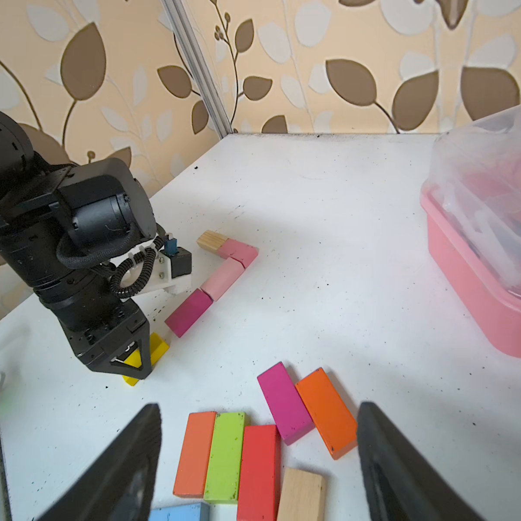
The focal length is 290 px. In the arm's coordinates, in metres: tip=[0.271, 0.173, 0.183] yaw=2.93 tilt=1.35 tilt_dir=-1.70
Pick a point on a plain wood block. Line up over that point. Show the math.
Plain wood block: pixel (211, 240)
Spot straight below the gripper: below the picture
Offset right in the picture ≈ -0.135 m
Offset up in the picture ≈ 0.340 m
Picture right, in the arm's axes = (cos(yaw), sin(yaw)) = (cos(2.93), sin(2.93)) = (-0.978, 0.210)
Picture up, in the arm's axes = (-sin(yaw), cos(yaw)) = (-0.210, -0.978)
Move = offset right × picture right + offset up × picture up = -0.135 × (-0.978, 0.210) + 0.340 × (-0.210, -0.978) = (0.061, -0.361) m
Target = tip + move = (0.271, 0.173) + (0.061, -0.361) = (0.332, -0.188) m
Length of the move = √(0.061² + (-0.361)²) = 0.366 m
Lined up before moving (within 0.02 m)? 0.366 ≥ 0.02, so no
